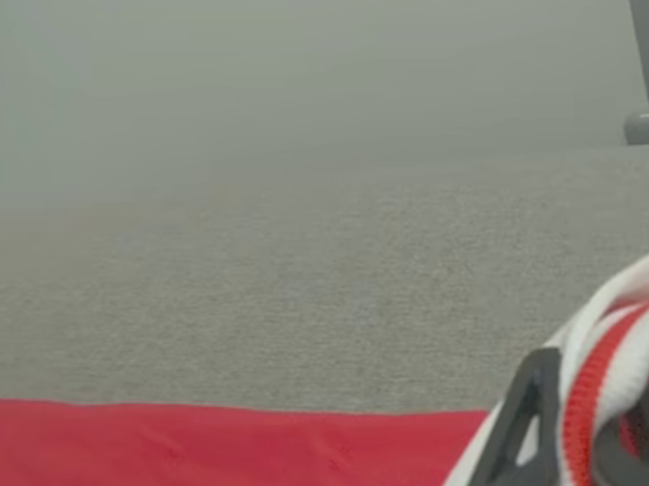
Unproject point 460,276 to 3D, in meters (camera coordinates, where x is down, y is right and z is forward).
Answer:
(0.013, 0.052, 0.293)

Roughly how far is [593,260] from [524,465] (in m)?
0.20

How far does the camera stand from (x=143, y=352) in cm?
34.2

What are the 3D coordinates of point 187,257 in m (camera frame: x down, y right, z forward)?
(0.008, -0.065, 0.409)

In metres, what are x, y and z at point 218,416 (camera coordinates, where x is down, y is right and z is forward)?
(0.060, -0.035, 0.271)

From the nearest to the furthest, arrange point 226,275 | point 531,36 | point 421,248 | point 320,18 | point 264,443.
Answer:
point 264,443 < point 421,248 < point 226,275 < point 531,36 < point 320,18

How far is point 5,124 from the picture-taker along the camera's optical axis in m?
0.97

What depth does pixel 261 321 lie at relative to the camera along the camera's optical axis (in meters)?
0.32

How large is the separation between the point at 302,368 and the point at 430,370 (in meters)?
0.05

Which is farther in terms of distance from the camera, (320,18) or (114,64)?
(114,64)

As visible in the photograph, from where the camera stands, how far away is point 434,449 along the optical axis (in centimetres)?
21.4

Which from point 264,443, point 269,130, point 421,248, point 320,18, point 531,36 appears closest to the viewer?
point 264,443

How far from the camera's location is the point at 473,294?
0.912 ft

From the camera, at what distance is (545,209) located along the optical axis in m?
0.31

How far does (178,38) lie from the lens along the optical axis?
78.5cm

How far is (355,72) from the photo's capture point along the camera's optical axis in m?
0.71

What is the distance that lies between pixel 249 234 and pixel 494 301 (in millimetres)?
167

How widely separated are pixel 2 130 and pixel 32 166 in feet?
0.16

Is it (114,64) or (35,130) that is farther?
(35,130)

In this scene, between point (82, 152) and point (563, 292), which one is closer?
point (563, 292)

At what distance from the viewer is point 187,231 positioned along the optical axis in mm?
439

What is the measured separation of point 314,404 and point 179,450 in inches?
1.72

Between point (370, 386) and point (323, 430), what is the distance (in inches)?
0.95
